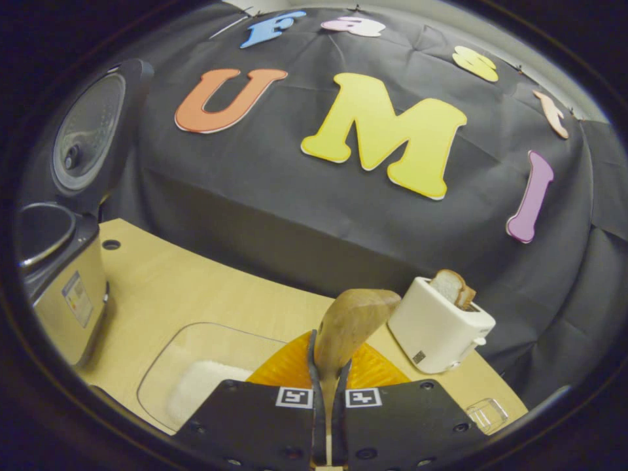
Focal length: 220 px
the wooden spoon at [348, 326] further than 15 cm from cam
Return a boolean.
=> false
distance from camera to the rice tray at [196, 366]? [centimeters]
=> 18.8 cm
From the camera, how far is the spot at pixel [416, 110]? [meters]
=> 0.407 m
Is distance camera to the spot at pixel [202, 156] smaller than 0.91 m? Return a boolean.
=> true
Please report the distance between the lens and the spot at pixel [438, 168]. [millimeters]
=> 421 mm
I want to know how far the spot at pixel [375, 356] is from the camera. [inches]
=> 3.8 in
